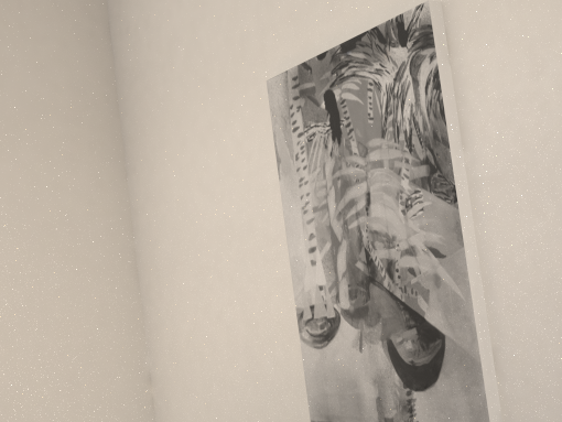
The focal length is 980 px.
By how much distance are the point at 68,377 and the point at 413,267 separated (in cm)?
167

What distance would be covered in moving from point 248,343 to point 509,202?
1.24m

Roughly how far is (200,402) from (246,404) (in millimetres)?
306

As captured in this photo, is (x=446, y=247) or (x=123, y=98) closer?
(x=446, y=247)

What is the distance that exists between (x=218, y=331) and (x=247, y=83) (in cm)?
92

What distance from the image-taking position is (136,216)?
4.08 meters

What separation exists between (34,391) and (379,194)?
167cm

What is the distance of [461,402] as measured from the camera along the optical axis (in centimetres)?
264

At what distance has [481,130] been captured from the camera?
2.64 metres

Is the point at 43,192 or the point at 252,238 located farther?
the point at 43,192

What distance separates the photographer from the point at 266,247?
11.1ft

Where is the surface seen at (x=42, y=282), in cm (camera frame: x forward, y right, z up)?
(381, -95, -28)

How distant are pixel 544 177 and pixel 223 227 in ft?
4.57

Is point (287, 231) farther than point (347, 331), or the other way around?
point (287, 231)

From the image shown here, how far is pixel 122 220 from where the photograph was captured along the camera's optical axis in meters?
4.08

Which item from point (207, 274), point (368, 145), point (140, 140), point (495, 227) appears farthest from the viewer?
point (140, 140)

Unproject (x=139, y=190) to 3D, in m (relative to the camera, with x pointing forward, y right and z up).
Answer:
(4.05, -0.59, 0.09)

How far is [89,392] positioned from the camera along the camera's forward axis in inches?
151

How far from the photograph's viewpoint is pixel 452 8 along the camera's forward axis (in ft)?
8.89

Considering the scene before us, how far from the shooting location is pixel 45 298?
150 inches

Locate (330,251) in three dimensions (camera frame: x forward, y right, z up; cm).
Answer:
(304, 15, -13)

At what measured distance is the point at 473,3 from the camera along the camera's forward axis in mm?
2655

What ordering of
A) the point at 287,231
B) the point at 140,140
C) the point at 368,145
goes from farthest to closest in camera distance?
the point at 140,140
the point at 287,231
the point at 368,145
